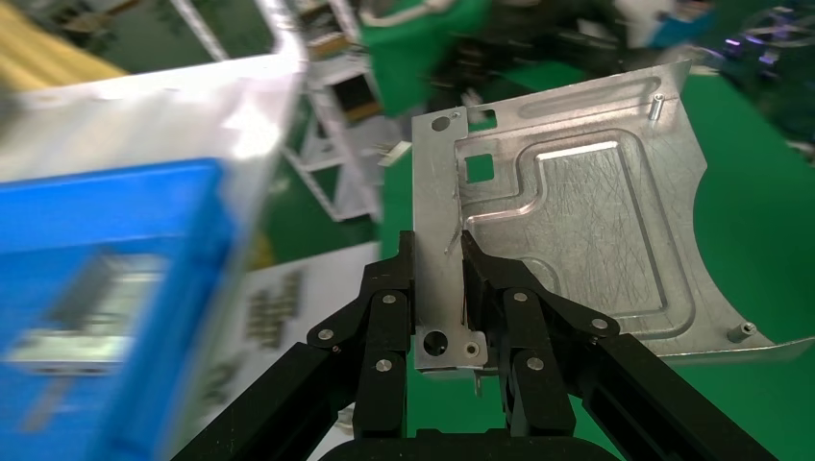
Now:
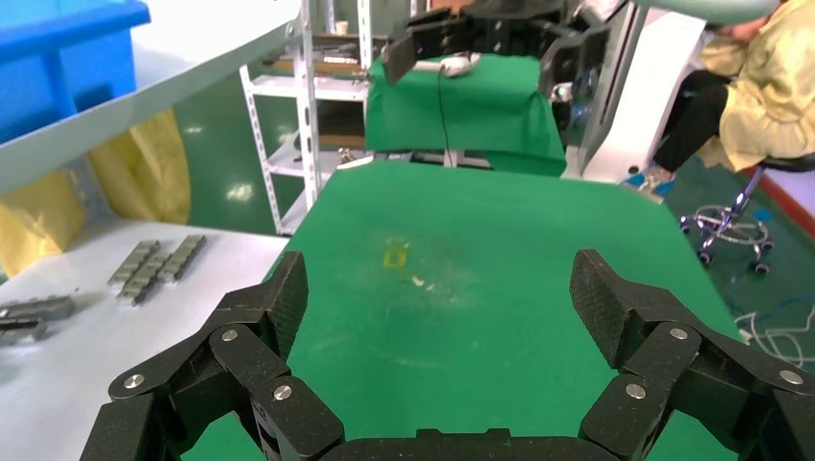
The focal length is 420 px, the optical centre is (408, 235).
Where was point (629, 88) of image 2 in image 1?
out of view
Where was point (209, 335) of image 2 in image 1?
on the gripper
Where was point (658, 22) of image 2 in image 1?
out of view
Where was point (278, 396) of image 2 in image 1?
on the gripper
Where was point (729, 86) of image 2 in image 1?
out of view
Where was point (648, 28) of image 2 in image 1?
out of view
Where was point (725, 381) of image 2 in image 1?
on the gripper
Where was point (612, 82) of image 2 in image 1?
out of view
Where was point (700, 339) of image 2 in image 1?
on the gripper
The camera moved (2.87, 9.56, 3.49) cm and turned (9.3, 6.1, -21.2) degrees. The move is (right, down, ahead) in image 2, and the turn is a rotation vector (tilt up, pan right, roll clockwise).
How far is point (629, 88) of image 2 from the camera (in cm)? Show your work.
Same point in image 1: out of view, so can't triangulate
Estimated depth ≈ 170.7 cm
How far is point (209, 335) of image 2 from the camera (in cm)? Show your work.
Same point in image 1: it moves with the camera, so can't triangulate
Estimated depth ≈ 10.9 cm
